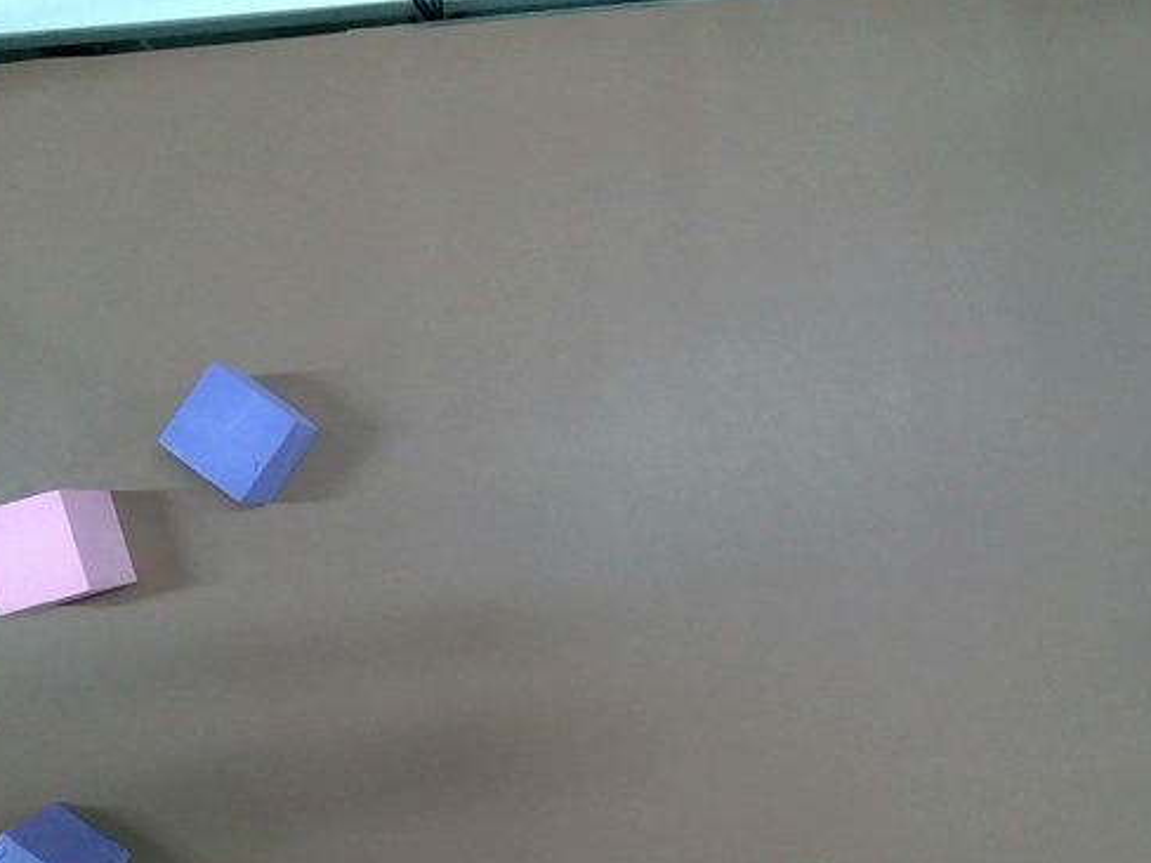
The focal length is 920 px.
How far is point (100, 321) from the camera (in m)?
0.581
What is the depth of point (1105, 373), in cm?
58.5
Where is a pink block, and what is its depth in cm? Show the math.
Location: (48, 548)
Endpoints: (34, 495), (64, 599)
Apparent size = sqrt((64 - 34)**2 + (599 - 495)**2) = 108 px
Real size ~ 6.3 cm
Distance = focal length * real size / apparent size = 920 * 6.3 / 108 = 53.7 cm
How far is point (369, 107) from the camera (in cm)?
57.5
